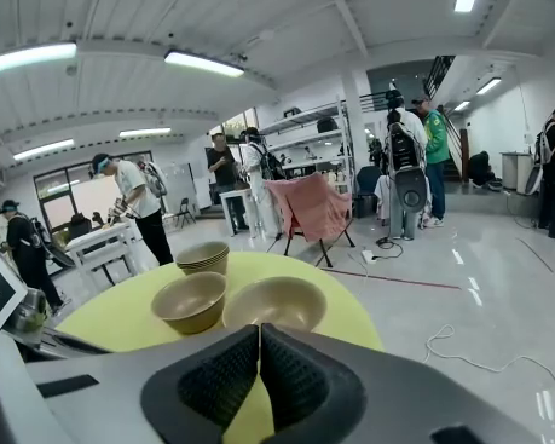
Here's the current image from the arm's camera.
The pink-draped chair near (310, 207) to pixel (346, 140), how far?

1.88 m

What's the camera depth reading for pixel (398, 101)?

1.60 m

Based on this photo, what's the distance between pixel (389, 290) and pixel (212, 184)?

5.91 m

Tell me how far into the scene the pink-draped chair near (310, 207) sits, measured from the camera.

1.56 m

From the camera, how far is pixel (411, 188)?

1.66 m

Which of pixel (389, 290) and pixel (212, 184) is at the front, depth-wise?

Pixel (389, 290)

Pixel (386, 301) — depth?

1.13 m

